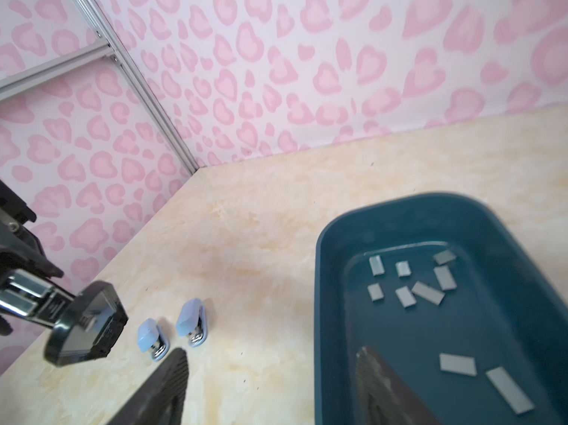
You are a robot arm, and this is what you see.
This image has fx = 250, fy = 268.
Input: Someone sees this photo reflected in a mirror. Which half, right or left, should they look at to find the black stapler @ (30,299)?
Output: right
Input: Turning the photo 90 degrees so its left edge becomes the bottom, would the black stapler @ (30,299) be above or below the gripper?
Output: below
